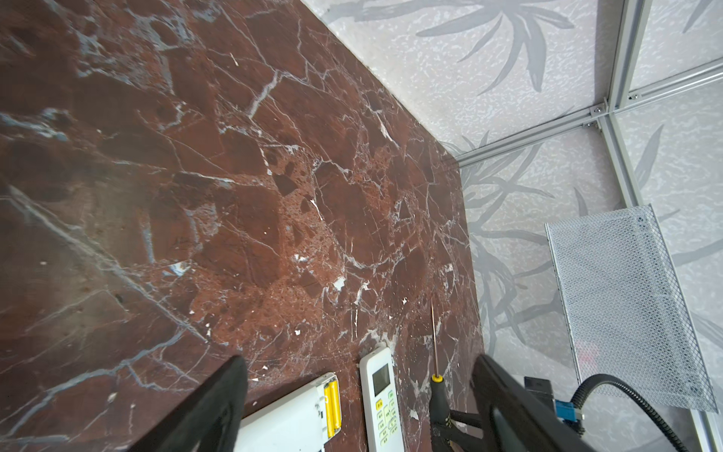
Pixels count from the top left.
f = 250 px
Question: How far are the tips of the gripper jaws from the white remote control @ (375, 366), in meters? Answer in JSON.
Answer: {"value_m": 0.25}

